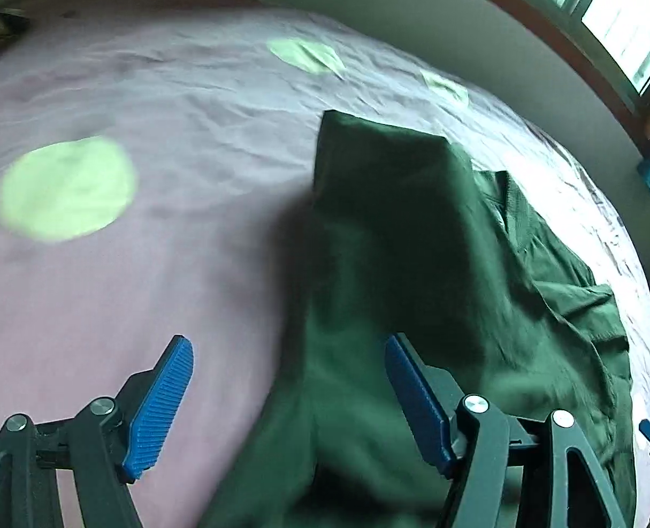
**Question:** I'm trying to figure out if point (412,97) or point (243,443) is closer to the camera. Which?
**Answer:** point (243,443)

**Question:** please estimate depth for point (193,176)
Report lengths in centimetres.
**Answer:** 20.8

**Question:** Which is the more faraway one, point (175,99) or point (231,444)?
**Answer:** point (175,99)

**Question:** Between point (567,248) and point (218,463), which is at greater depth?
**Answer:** point (567,248)

